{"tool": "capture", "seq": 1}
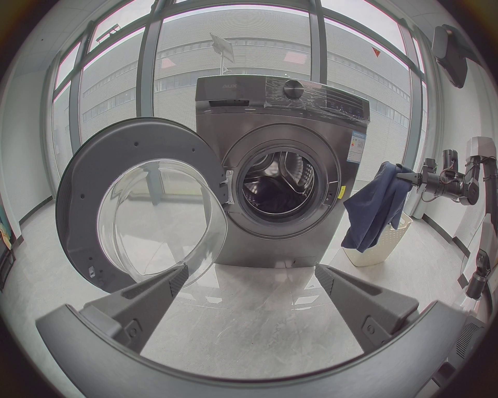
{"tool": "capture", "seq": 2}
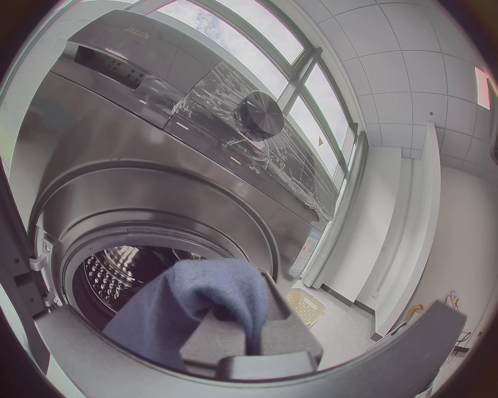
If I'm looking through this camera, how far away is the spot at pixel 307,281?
around 172.7 cm
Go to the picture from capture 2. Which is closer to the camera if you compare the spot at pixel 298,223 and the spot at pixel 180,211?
the spot at pixel 180,211
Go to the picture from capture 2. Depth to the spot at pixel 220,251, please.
around 17.6 cm
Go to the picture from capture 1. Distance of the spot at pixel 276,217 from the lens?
around 58.5 cm
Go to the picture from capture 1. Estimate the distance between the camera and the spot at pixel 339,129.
around 35.7 cm
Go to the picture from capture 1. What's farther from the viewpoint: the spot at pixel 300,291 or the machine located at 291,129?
the spot at pixel 300,291
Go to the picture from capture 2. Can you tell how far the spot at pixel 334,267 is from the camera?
around 178.0 cm
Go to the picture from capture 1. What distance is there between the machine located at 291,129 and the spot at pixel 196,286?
around 77.5 cm
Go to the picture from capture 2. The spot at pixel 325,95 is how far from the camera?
around 130.9 cm
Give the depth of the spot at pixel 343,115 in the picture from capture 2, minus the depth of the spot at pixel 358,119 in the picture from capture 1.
134.1 cm
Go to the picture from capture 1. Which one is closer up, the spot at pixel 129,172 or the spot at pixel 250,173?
the spot at pixel 129,172
